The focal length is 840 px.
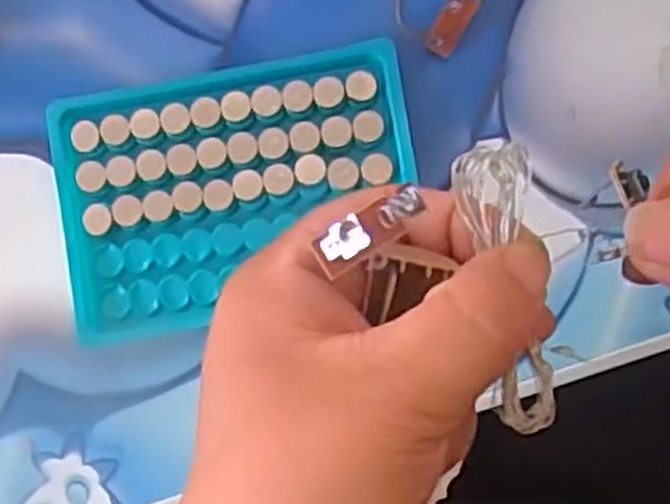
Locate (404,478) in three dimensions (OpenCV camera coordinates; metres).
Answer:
(0.014, 0.047, 0.173)

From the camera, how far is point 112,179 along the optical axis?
0.309 meters

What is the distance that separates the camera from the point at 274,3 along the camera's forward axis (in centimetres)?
33.0

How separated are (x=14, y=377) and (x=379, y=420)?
187 mm

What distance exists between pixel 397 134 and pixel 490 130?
3.6 centimetres

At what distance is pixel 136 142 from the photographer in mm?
315

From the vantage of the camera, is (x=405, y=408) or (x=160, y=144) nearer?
(x=405, y=408)

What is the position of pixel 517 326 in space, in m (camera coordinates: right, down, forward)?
(0.039, 0.016, 0.182)

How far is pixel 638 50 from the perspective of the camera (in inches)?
13.00

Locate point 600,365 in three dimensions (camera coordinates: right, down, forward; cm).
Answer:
(9.7, 4.2, 31.7)

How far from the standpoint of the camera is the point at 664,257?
19.0 cm

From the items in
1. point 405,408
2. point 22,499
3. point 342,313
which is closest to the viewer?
point 405,408

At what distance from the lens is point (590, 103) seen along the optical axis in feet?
1.073

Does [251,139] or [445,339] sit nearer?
[445,339]

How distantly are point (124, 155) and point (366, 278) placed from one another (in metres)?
0.145

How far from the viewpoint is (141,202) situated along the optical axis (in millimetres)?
307

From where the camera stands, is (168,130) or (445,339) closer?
(445,339)

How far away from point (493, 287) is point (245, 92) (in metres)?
0.162

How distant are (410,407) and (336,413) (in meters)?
0.015

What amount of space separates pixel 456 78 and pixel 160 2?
0.386 ft

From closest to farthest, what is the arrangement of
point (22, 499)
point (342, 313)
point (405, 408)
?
point (405, 408) < point (342, 313) < point (22, 499)

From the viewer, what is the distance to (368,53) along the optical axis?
1.047 ft

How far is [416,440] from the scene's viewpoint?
17.3 centimetres
